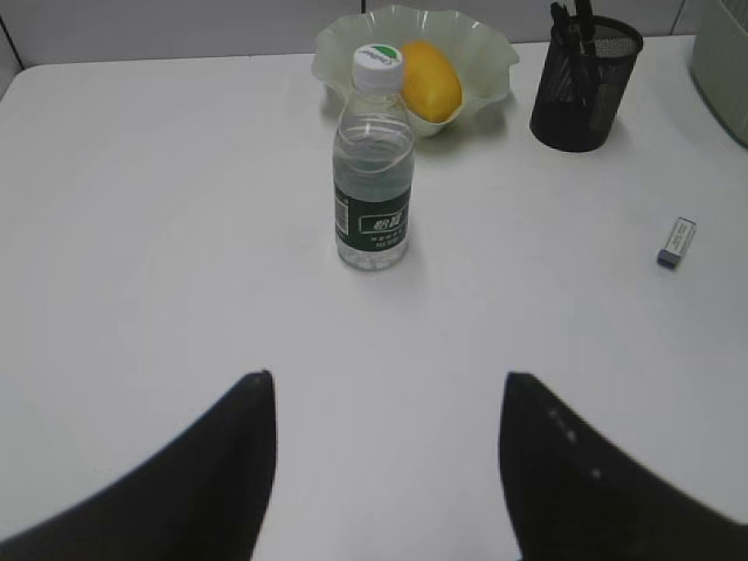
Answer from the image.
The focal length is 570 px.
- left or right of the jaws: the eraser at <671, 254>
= right
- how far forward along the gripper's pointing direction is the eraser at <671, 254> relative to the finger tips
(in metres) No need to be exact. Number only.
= 0.34
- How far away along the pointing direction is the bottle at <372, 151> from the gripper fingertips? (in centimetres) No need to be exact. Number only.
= 28
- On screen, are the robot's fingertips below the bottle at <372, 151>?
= yes
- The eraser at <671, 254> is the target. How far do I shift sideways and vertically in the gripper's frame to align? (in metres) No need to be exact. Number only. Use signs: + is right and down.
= 0.23, 0.09
